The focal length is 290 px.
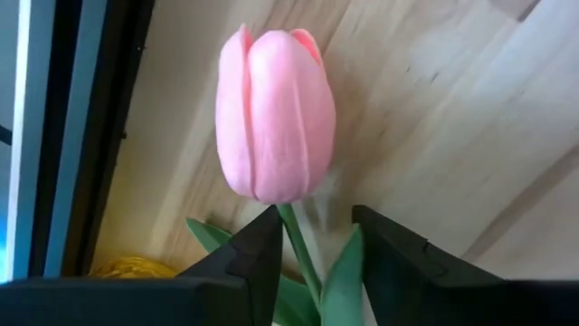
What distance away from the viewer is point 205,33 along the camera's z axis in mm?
91

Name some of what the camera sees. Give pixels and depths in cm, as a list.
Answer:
- stem [291,222]: 9.8 cm
- leaf [344,273]: 9.6 cm

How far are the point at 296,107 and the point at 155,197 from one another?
7.9cm

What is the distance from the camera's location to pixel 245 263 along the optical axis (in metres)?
0.063

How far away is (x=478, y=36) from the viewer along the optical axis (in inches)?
3.20

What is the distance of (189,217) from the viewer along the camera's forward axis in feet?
0.395

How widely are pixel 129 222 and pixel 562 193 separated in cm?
16.3

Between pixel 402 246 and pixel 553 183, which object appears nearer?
pixel 402 246

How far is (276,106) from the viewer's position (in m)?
0.069

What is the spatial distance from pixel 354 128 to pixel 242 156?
4.2 cm

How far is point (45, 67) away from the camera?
85mm

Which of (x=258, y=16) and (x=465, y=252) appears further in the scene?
(x=465, y=252)

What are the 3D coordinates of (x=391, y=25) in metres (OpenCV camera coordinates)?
(0.028, -0.040, 0.083)

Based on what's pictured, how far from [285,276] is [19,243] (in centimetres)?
10.7

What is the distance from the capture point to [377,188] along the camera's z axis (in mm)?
104

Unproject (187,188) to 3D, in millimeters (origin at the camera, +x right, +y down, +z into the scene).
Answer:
(-41, 9, 115)

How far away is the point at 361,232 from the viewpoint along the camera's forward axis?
9.4cm

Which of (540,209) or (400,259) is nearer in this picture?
(400,259)
